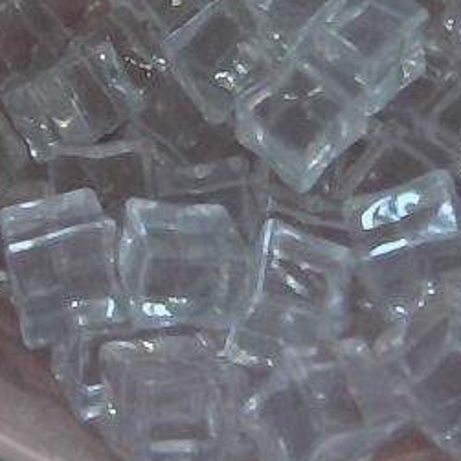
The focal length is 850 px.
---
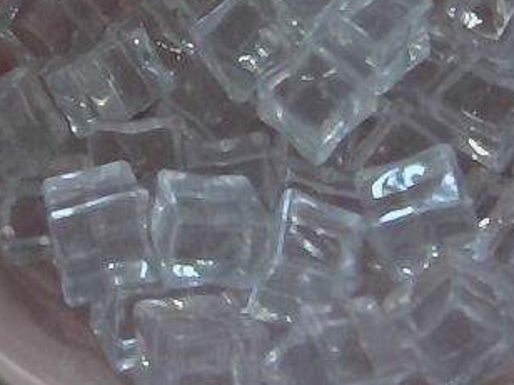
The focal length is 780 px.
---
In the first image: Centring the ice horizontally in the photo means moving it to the right.
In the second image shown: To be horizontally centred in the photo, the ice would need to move right.
